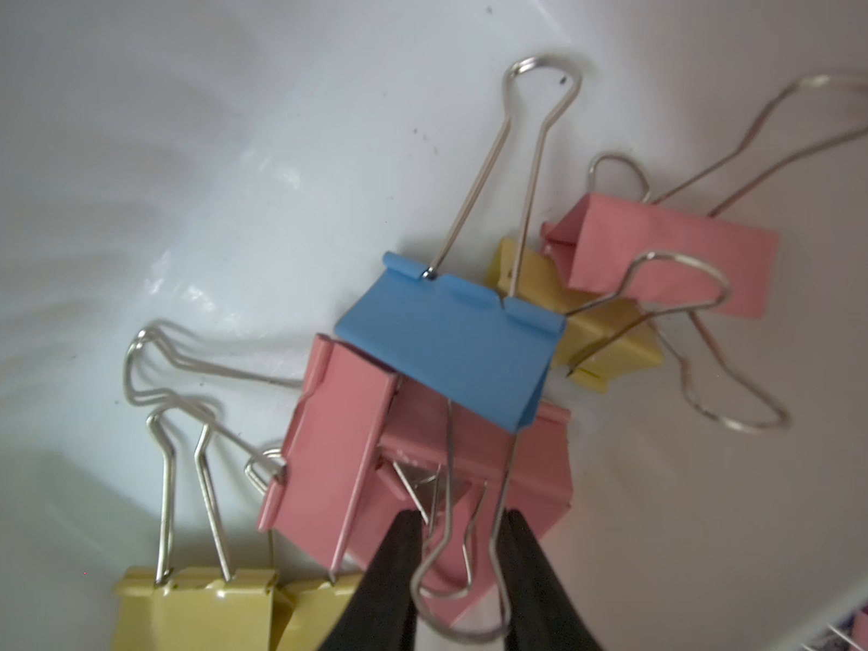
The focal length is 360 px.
Input: To nest the pink clip at <348, 389> onto the yellow clip at <633, 353>, which horizontal direction must the pink clip at <348, 389> move as the camera sees it: right or left?
1) left
2) right
Output: 2
Input: To get the yellow clip at <633, 353> sliding away from the pink clip at <348, 389>, which side of it do I hit, left or right, camera view?
1) right
2) left
Output: 2
